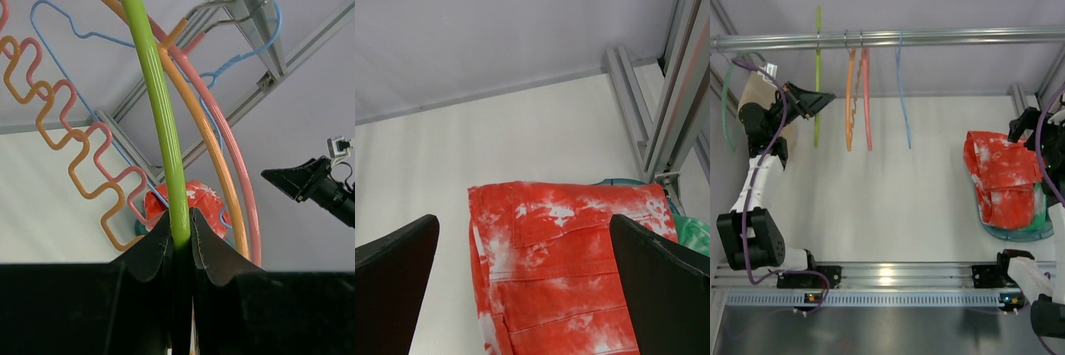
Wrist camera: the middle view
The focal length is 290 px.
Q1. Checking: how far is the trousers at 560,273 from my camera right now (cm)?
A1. 30.4 cm or so.

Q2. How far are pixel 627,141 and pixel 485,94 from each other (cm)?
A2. Somewhere around 33.7 cm.

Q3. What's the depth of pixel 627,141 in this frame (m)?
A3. Roughly 0.535 m.

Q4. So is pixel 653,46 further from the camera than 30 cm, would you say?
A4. yes

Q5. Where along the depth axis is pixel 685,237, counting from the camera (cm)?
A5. It's 33.0 cm away.

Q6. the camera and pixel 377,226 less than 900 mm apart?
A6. yes

